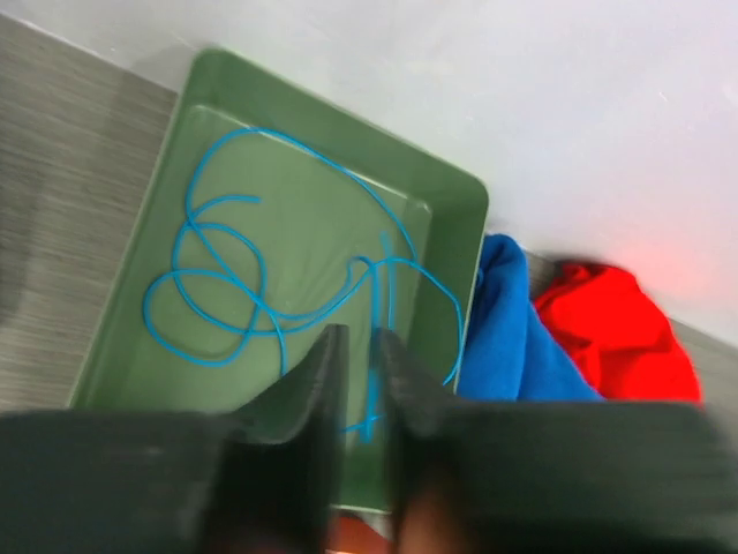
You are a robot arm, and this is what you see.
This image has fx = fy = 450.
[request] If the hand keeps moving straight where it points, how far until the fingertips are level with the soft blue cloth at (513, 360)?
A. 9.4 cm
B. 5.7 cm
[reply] B.
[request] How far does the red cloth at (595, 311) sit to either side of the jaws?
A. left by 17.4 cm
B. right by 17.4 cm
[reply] B.
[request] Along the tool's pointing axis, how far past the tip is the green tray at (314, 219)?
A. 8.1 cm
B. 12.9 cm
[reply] B.
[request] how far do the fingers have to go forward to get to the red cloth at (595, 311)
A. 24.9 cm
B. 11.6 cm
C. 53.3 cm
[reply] B.
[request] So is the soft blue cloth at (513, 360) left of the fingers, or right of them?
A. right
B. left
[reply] A.
